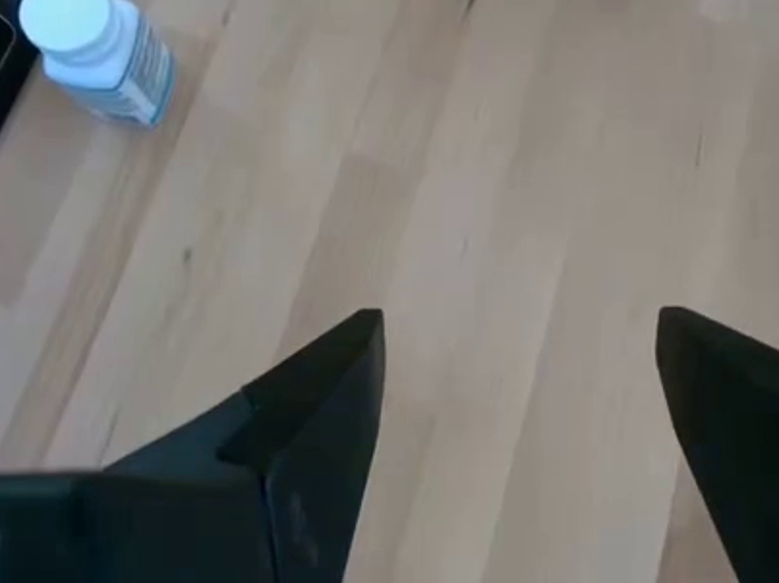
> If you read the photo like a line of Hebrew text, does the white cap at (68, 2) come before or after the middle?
after
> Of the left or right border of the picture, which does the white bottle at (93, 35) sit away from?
right
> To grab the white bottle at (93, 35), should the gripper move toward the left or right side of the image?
left
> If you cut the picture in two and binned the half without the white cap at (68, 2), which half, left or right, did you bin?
right
